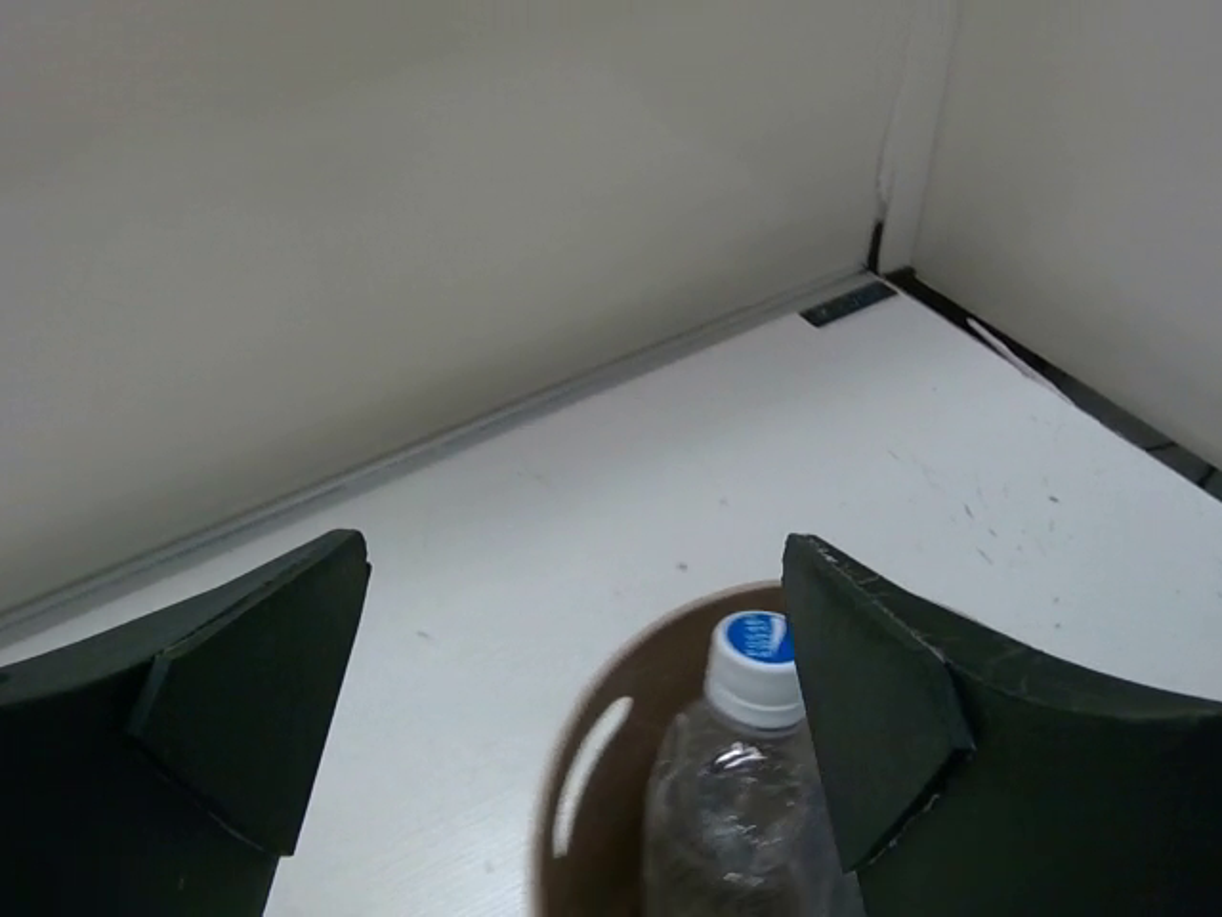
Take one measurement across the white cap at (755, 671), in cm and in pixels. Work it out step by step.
Real span ≈ 3.3 cm
Endpoints: (755, 612), (755, 726)
Apparent span = 726 - 612 = 114 px
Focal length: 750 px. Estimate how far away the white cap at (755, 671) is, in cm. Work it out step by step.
Distance from the camera = focal length * real span / apparent span = 750 * 3.3 / 114 = 21.7 cm
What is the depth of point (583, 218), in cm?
65.6
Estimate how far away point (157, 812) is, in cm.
8.2
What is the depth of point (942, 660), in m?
0.083
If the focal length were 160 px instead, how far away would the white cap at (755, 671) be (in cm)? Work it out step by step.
Distance from the camera = focal length * real span / apparent span = 160 * 3.3 / 114 = 4.6 cm
